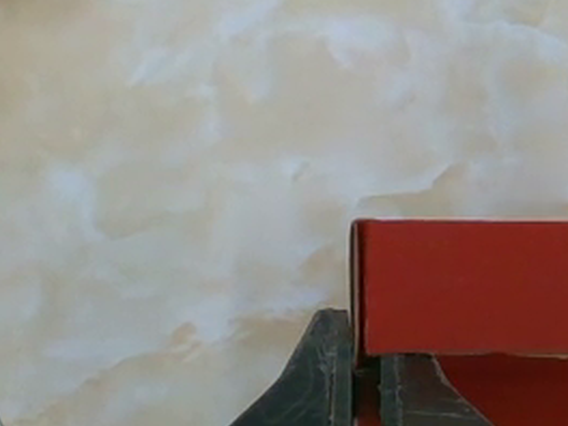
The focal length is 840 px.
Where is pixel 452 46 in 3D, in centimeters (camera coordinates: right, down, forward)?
(4.8, -4.7, 23.4)

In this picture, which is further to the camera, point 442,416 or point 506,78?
point 506,78

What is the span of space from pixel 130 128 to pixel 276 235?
2.10 inches

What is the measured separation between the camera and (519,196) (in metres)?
0.21

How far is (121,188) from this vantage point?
0.23 m

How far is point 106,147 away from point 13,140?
0.03m

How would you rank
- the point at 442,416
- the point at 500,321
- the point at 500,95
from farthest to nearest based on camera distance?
the point at 500,95 → the point at 500,321 → the point at 442,416

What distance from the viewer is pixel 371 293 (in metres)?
0.12

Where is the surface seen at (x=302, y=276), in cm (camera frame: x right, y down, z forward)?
(0.5, 1.6, 21.2)

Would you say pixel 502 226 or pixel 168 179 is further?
pixel 168 179

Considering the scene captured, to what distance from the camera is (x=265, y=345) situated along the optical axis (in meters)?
0.21

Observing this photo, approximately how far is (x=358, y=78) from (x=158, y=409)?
103 mm

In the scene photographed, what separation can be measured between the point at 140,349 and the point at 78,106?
7.4 cm

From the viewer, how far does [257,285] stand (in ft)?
0.70

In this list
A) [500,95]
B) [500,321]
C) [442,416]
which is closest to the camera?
[442,416]

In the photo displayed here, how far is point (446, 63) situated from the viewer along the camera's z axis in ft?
0.76

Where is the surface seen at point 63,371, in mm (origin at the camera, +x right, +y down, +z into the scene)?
(-53, 39, 210)

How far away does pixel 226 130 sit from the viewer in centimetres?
23.2

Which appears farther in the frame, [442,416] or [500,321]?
[500,321]

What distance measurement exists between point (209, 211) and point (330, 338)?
3.94 inches

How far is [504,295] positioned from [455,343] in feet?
0.03

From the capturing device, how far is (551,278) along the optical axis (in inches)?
4.72

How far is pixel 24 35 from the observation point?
0.26 metres
